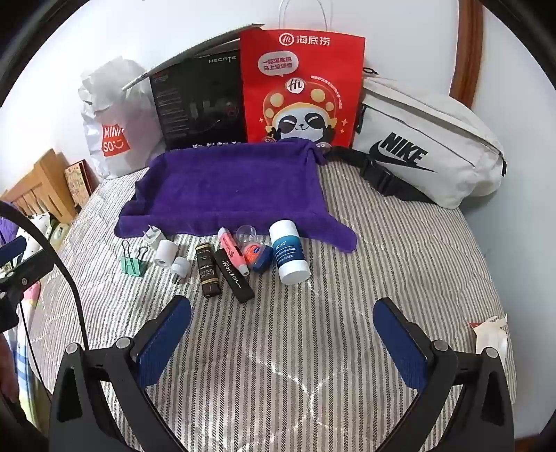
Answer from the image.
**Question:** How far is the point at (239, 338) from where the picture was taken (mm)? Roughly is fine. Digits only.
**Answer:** 211

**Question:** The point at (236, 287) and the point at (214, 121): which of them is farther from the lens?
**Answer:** point at (214, 121)

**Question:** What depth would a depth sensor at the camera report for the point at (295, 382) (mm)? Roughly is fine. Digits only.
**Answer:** 179

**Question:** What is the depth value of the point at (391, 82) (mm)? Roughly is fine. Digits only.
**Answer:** 292

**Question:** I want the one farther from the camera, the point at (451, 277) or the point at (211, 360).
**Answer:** point at (451, 277)

